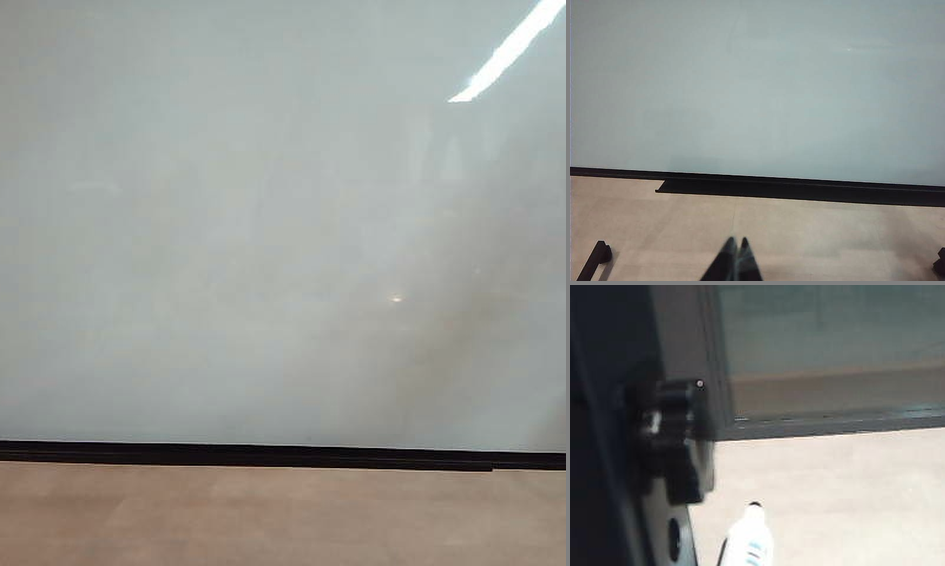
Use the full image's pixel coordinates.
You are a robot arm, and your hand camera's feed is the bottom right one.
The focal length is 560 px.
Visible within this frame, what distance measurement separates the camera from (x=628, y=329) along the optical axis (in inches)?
3.41

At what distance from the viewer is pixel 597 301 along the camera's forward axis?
0.08 metres

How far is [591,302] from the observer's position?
7.6cm

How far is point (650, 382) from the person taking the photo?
0.09m

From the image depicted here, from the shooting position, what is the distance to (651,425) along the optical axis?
3.39 inches

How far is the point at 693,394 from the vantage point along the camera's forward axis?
92mm

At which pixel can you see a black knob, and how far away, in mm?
(665, 414), 88 mm

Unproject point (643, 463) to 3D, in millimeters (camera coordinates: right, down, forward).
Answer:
(-18, 6, 87)

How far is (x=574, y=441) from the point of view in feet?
0.26

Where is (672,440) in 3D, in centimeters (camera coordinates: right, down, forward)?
(-1.3, 0.2, 8.6)

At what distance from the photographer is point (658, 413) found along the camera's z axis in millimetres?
87
